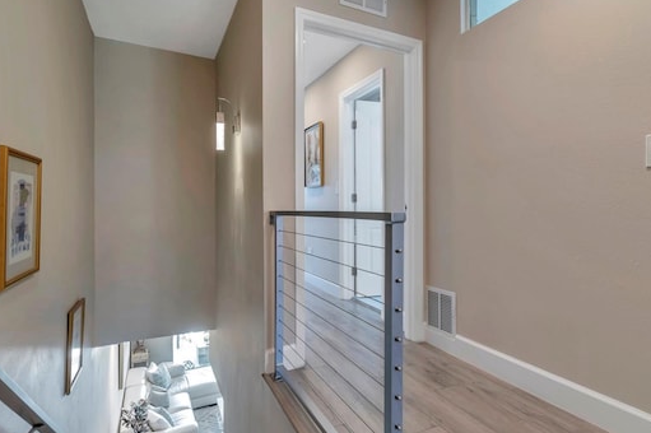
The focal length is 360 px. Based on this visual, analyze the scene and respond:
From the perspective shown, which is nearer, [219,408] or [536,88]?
[536,88]

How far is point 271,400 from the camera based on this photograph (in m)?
2.29

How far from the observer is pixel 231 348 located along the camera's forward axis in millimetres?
3554

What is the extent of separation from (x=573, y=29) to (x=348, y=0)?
142cm

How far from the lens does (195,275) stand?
4.31 metres

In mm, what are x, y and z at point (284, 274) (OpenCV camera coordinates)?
(-250, 364, 2370)

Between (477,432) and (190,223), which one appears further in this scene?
(190,223)

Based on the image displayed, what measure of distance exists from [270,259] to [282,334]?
18.5 inches

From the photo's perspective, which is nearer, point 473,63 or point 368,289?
point 473,63

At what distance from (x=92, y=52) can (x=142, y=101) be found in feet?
1.93

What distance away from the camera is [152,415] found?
6.09m

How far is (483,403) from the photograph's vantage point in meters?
1.84

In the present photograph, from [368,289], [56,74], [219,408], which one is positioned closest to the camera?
[56,74]

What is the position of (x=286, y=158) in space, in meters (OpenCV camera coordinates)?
(-0.24, -0.37, 2.27)

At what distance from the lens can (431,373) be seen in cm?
218

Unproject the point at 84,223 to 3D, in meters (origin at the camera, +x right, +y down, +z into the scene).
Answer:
(-2.11, 0.05, 3.40)

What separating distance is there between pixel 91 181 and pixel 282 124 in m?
2.48

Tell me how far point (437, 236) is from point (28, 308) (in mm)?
2380

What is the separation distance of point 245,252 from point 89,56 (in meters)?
2.52

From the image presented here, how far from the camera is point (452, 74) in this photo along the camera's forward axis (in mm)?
2368

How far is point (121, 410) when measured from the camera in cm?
662

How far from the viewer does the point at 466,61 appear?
2.25 meters

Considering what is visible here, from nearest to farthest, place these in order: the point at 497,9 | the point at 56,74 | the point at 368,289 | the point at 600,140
1. the point at 600,140
2. the point at 497,9
3. the point at 56,74
4. the point at 368,289
